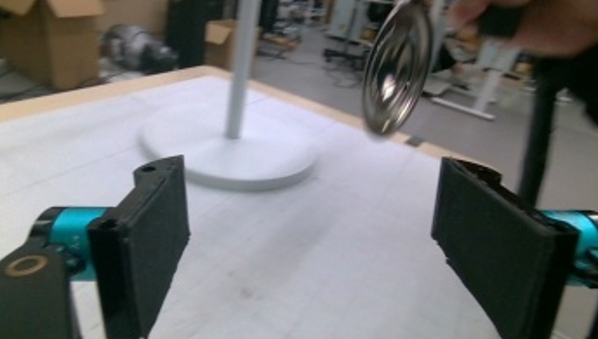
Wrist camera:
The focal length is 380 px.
[request] In three-dimensional space, how far apart are the spot at (258,324) and the spot at (284,200)?
[reply] 0.148 meters
[request] Compute the depth of the spot at (108,193) in camera coordinates.
[reply] 0.324 meters
[request] Can you tell how far the spot at (212,47) is from the camera?
[reply] 2.610 meters
[request] What's the depth of the spot at (119,126) in this frame?
[reply] 0.439 meters
[request] How far is the spot at (179,134) from me, looking through this camera?
[reply] 0.426 meters
[request] Measure how far the spot at (108,193) and the spot at (212,47) are from each other.
[reply] 2.488 meters
[request] What's the 3D distance the spot at (179,134) to the spot at (119,126)?
[reply] 0.081 meters
[request] Say which is more distant from the camera: the spot at (284,200) or the spot at (214,93).
[reply] the spot at (214,93)
